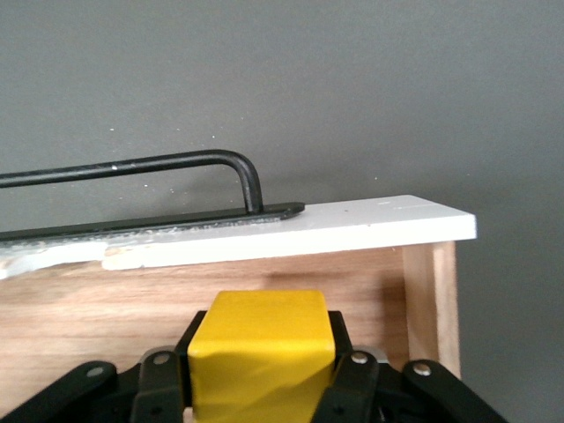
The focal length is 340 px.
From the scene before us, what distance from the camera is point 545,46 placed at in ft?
0.916

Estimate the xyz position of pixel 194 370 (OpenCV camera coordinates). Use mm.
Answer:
(-30, 52, 112)

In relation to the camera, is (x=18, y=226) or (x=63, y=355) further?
(x=18, y=226)

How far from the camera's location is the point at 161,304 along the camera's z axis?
19.5 cm

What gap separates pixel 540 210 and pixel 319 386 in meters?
0.292

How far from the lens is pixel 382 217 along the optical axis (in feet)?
0.439

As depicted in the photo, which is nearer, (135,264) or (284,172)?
(135,264)

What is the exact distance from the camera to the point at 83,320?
0.651ft

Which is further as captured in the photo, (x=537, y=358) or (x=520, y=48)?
(x=537, y=358)

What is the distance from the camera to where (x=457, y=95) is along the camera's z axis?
0.287 metres

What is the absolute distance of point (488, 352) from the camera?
32.2cm

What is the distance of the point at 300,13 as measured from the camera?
28.0cm

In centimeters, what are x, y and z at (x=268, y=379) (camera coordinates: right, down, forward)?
(-0.5, 5.5, 11.3)

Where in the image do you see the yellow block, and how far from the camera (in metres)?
(260, 353), 0.112 metres

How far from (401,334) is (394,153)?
162mm

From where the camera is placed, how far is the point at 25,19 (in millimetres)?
287

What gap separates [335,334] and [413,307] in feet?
0.194
